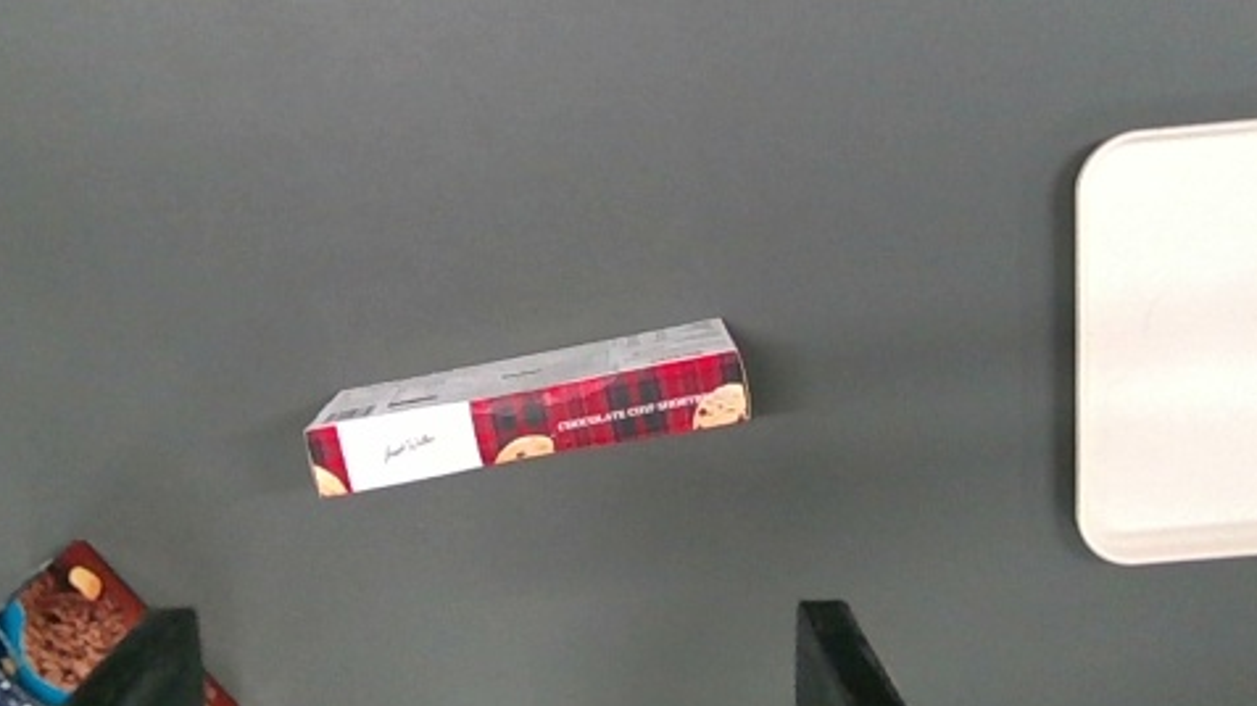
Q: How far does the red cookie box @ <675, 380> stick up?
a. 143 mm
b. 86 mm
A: b
